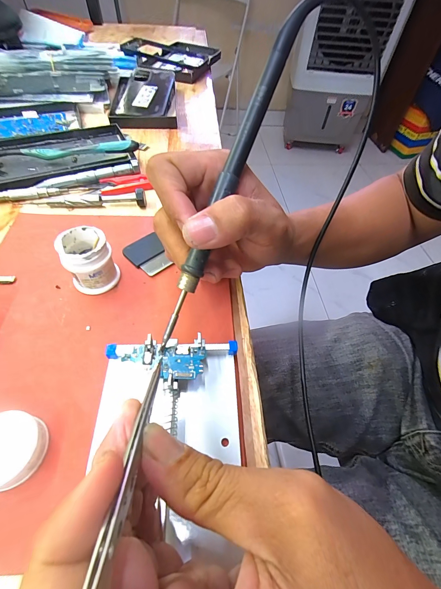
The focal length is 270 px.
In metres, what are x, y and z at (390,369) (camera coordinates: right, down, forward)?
(0.202, 0.088, 0.323)

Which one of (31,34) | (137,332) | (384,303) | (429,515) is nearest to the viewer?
(137,332)

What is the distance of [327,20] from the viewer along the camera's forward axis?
117.2 centimetres

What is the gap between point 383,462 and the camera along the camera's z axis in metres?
0.328

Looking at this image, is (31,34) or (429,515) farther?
(31,34)

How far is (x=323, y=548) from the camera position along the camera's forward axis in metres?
0.076

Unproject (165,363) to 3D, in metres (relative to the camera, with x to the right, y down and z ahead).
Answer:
(-0.033, 0.041, 0.162)

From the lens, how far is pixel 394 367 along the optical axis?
0.323 metres

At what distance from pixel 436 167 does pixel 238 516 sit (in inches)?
12.93

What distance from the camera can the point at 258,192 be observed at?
0.176m

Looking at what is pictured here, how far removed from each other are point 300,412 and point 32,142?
0.455 m

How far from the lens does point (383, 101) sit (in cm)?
154.0

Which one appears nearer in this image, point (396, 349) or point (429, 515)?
point (429, 515)

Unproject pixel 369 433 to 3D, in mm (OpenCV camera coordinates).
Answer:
(180, 167, 329)

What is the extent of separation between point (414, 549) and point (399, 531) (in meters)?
0.013

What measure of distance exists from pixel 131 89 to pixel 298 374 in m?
0.485

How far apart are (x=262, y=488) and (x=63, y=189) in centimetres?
32.1

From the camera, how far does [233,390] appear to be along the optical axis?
17.0 cm

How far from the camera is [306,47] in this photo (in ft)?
4.157

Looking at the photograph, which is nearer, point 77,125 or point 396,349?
point 396,349

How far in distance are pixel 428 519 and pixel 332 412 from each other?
114mm

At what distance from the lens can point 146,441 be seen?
0.103m

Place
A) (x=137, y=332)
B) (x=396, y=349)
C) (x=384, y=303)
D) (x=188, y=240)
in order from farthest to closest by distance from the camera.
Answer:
(x=384, y=303) > (x=396, y=349) > (x=137, y=332) > (x=188, y=240)
